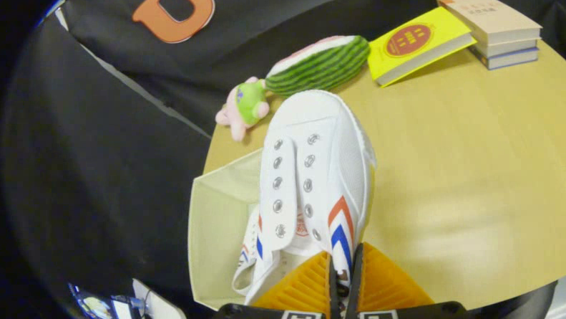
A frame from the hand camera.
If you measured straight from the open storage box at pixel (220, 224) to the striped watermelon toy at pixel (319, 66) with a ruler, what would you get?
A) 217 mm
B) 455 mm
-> B
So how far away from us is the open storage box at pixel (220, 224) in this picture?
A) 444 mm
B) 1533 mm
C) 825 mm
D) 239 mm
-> A
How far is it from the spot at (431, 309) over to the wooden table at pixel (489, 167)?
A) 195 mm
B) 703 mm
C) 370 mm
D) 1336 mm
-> C
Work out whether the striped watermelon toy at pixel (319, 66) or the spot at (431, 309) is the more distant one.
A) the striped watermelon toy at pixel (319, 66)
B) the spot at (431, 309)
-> A
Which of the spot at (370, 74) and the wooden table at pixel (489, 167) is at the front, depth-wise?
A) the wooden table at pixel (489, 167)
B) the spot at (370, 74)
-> A
